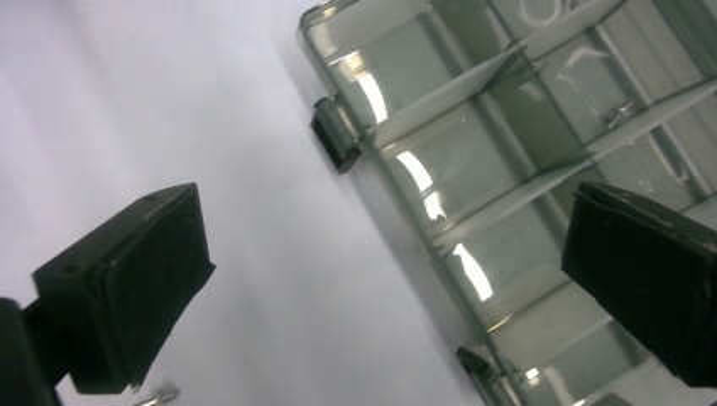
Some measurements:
Of point 694,232 and point 105,39, is the latter farther from the camera? True or false?

true

Tell me the distance from the camera to point 325,301. [centimeters]

~16.7 cm

Does the gap between the lens and point 105,230 exceed 10 cm? True or false?

false

Depth of point 271,126 from the viewer? [centimeters]

~17.3 cm

Roughly how far is point 692,241 from point 105,39 in the actual scene? [centimeters]

~23.0 cm

